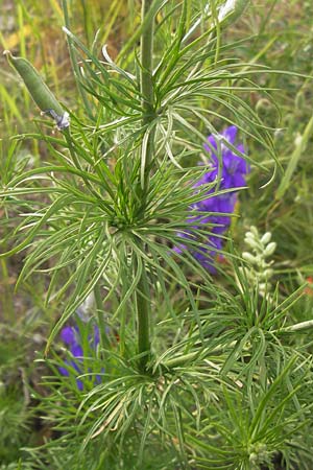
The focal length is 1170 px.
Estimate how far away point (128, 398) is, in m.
0.30
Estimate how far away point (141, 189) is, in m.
0.28
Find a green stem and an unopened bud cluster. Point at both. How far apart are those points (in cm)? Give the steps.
Green stem: pixel (143, 319), depth ≈ 29.7 cm
Unopened bud cluster: pixel (259, 258), depth ≈ 34.0 cm
Offset across the image ≈ 3.6 cm
Depth offset = 34.0 − 29.7 = 4.3 cm
Distance = √(offset across the image² + depth offset²) = √(3.6² + 4.3²) = 5.6 cm
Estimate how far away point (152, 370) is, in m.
0.31
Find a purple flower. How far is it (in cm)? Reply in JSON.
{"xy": [214, 203], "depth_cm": 40.6}
